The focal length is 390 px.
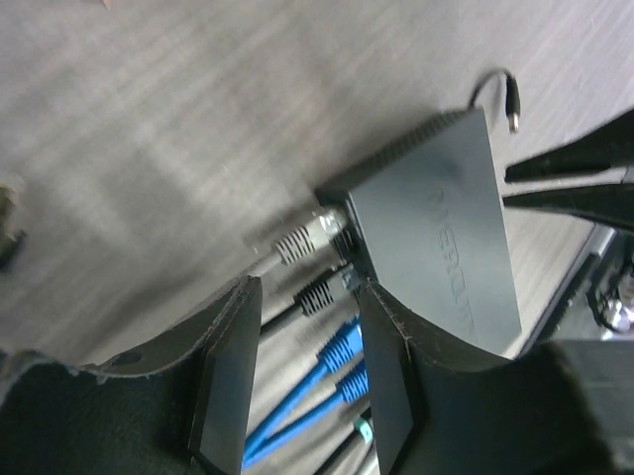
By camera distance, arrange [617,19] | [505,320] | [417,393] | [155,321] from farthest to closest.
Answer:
[617,19]
[505,320]
[155,321]
[417,393]

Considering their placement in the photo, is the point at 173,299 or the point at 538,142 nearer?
the point at 173,299

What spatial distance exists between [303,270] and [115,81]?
0.347 feet

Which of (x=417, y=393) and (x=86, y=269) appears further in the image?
(x=86, y=269)

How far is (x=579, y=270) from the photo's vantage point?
0.39 metres

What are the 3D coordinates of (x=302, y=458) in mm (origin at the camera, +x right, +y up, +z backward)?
(-8, -115, -202)

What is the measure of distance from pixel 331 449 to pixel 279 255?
12.1 centimetres

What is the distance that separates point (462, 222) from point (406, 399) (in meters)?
0.15

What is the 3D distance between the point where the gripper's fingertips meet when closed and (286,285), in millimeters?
31

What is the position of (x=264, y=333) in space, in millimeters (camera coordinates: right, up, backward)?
(-23, -41, -169)

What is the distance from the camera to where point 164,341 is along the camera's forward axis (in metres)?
0.09

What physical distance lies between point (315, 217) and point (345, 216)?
0.01 m

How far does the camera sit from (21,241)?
0.12 meters

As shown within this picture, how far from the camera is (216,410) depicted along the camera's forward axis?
83 millimetres

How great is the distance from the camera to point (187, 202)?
14.6 cm

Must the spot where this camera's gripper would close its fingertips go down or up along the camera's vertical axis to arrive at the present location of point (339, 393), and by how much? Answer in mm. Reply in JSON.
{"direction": "down", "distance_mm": 60}

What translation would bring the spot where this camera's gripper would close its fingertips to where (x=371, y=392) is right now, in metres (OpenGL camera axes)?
(0.020, -0.028, 0.032)

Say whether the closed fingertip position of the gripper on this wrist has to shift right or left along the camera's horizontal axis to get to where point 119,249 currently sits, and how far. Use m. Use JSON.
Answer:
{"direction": "left", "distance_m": 0.066}

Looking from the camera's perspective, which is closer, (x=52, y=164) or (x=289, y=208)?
(x=52, y=164)

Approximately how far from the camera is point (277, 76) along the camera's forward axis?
0.522ft

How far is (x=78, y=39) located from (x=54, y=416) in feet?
0.40

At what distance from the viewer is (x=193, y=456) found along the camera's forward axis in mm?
72

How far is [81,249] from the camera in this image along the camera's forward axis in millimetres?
128

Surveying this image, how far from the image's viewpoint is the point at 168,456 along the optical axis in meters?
0.06

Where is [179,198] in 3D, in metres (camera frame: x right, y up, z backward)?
(-0.051, 0.015, -0.144)

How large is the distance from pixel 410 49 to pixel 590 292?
33.9 cm

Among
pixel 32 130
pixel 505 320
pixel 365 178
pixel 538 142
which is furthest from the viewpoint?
pixel 538 142
